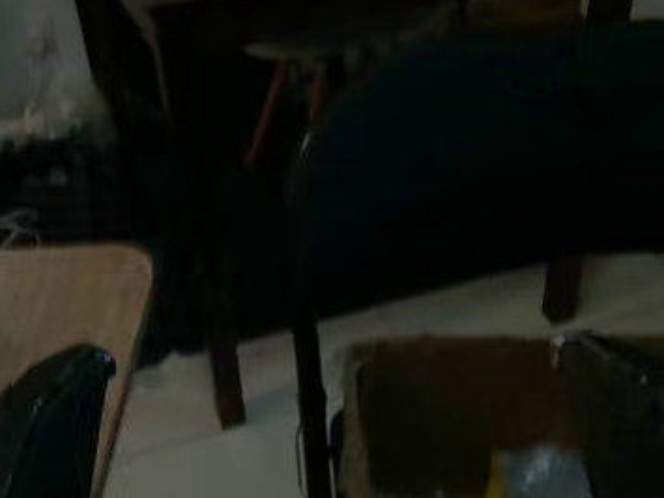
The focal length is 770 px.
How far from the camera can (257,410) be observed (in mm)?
1256

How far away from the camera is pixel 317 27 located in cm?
89.9

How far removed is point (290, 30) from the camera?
0.89 metres

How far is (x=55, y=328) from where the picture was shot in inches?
14.04

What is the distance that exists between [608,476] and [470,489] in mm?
545

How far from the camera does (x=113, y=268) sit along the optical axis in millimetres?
394

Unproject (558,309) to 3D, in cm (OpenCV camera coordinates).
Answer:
(40.5, 10.9, 142.0)

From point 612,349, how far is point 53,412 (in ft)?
0.23

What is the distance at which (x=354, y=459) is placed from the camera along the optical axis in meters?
0.49

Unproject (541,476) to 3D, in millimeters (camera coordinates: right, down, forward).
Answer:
(154, 169, 584)

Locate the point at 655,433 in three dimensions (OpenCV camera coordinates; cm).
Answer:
(3.5, 2.0, 8.7)

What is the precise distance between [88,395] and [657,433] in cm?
6.7

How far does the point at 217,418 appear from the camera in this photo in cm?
124.9

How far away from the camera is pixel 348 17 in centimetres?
90.8

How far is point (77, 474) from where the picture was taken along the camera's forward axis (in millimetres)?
89
